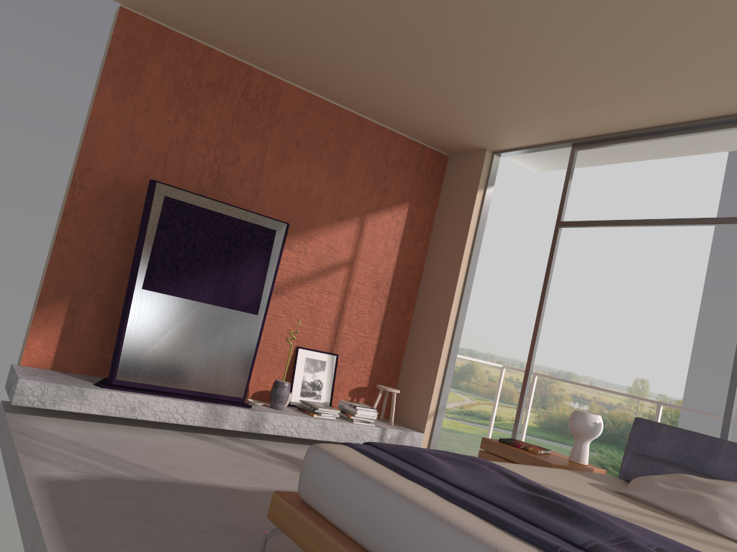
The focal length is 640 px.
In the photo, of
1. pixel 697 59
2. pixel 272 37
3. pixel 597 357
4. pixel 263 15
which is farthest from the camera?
pixel 597 357

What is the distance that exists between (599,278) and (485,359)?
16.3 feet

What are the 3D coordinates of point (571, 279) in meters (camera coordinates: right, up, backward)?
(7.24, -0.12, -22.82)

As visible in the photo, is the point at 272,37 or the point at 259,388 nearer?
the point at 272,37

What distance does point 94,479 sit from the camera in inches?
134

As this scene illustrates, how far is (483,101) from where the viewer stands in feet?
17.3

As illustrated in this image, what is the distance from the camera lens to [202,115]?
17.7 feet

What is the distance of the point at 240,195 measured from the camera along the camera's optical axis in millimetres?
5621

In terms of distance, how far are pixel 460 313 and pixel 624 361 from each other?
18.1 m

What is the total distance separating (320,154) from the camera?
604 centimetres

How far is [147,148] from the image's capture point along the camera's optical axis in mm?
5167

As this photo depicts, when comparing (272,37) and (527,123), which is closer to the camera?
(272,37)

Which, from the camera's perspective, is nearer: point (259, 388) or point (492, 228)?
point (259, 388)

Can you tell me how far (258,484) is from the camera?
4.06 m

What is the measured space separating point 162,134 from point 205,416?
2.31m

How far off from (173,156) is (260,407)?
2.22 m

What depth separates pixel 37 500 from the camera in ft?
9.61

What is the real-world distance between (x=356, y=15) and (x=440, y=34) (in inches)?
23.0

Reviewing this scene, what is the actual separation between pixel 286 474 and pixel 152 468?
3.24 ft

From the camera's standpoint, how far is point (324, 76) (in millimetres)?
5509

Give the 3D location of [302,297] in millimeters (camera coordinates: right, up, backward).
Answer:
(-620, -207, -6012)

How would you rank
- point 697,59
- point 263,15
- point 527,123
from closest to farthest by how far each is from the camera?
point 697,59, point 263,15, point 527,123

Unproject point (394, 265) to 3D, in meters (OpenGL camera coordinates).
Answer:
(0.26, 0.11, -6.57)
